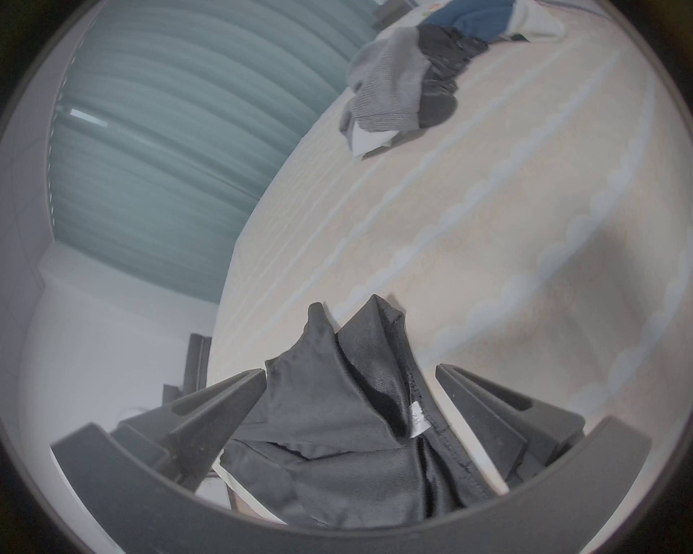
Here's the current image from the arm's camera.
From this vantage point, how far off is pixel [191, 243]? -> The camera is separated from pixel [191, 243] by 144.6 cm.
distance from camera to pixel [322, 110]? -> The distance between the lens and pixel [322, 110] is 98.8 cm.
is pixel [212, 154] behind pixel [440, 124] depth-wise
Return a boolean. -> true
